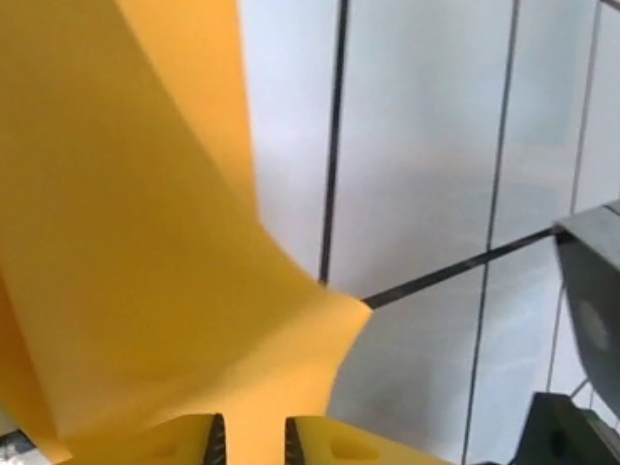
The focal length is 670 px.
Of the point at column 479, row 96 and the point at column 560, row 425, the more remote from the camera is the point at column 479, row 96.
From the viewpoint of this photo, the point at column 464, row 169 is 8.0 inches away.
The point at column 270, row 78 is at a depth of 4.8 inches.
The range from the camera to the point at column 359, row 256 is 6.4 inches.
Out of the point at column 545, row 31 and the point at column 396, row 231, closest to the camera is the point at column 396, row 231.
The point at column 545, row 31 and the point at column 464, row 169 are 3.0 inches apart.
